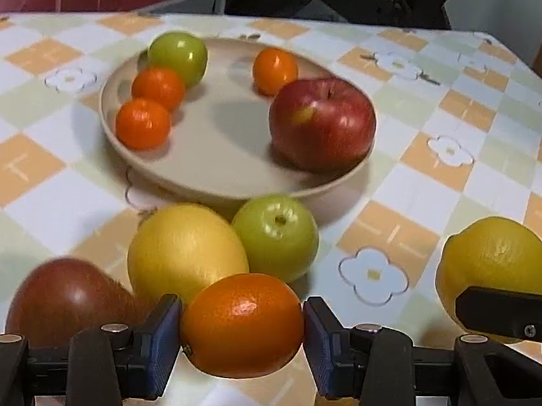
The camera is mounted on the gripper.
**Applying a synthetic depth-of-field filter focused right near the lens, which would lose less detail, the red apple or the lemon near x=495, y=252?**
the lemon

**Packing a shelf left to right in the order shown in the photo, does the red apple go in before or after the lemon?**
before

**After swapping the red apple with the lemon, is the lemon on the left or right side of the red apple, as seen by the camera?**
left

